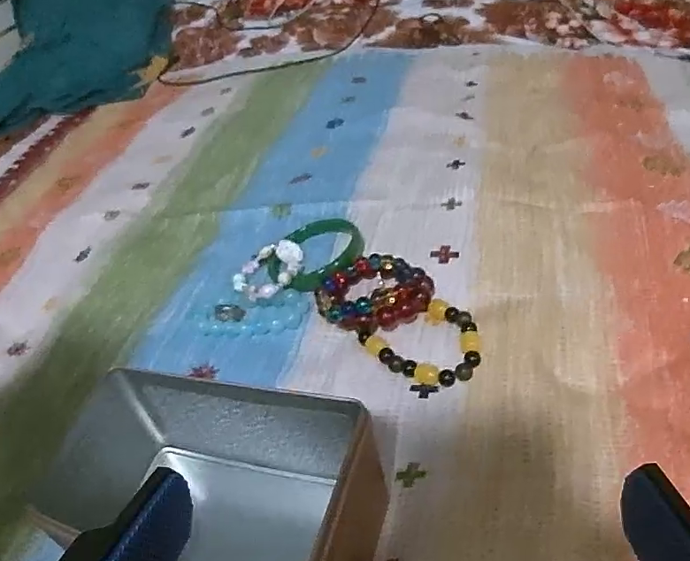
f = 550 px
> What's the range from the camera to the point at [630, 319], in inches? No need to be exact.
About 12 in.
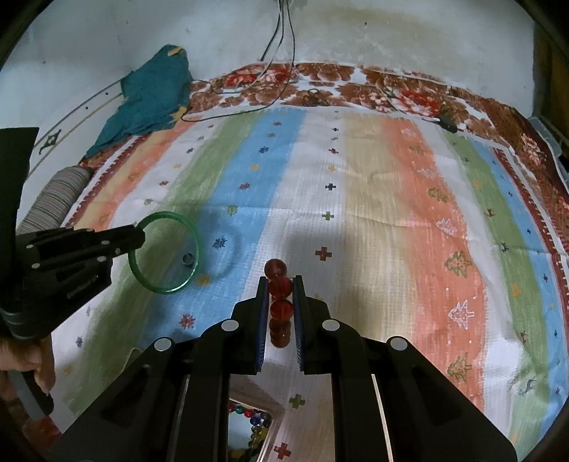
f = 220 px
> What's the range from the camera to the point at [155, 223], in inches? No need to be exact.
About 13 in.
